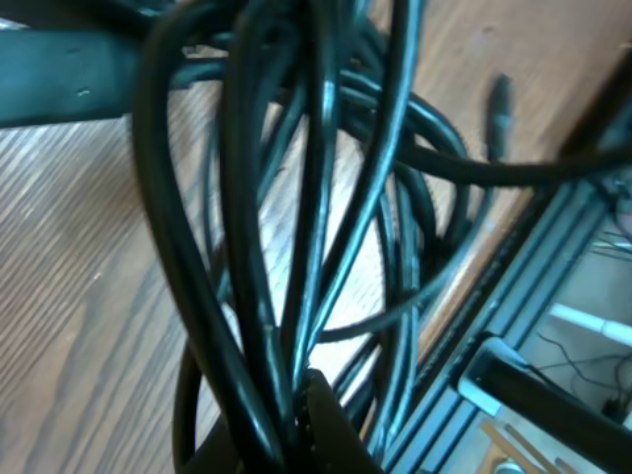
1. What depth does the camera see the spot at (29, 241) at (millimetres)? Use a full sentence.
Relative to the camera, the spot at (29, 241) sits at a depth of 185 millimetres.
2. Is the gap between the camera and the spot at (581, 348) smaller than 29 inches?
No
